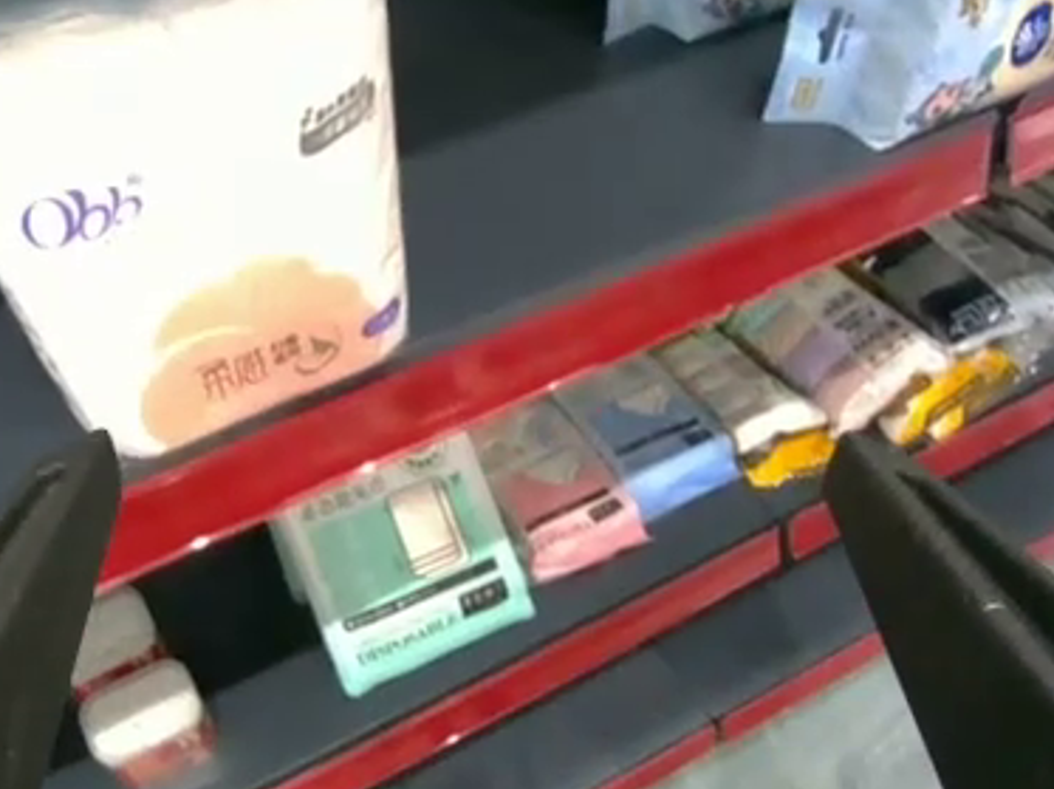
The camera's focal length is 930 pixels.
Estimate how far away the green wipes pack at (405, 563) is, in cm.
78.6
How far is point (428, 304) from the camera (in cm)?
44.1
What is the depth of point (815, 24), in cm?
48.1
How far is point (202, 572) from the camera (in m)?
0.823
